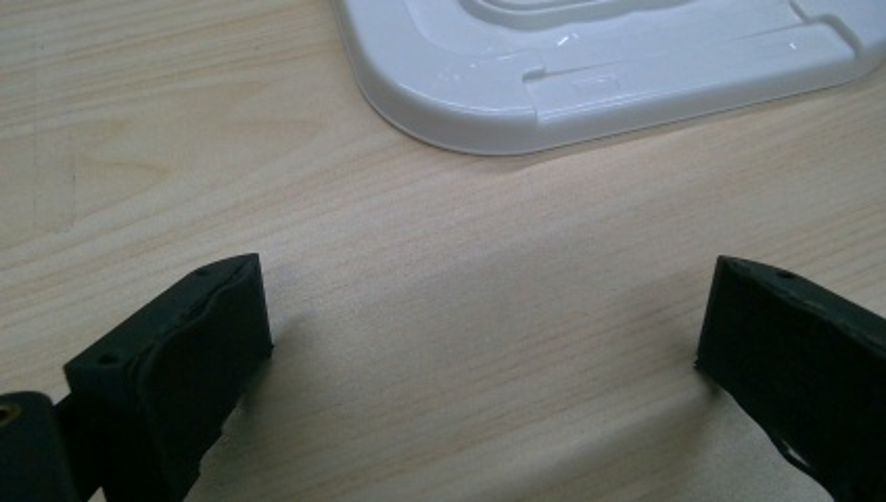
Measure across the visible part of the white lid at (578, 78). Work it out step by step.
Actual size ≈ 14.3 cm
Endpoints: (356, 78), (857, 78)
Size in pixels = 857 - 356 = 501 px
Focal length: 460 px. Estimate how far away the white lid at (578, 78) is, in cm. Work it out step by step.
Distance = focal length × actual size / size in pixels = 460 × 14.3 / 501 = 13.1 cm
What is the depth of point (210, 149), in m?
0.123
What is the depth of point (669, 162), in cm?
11.9
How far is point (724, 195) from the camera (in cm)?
11.5
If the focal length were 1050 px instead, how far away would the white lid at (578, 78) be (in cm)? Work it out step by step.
Distance = focal length × actual size / size in pixels = 1050 × 14.3 / 501 = 30.0 cm
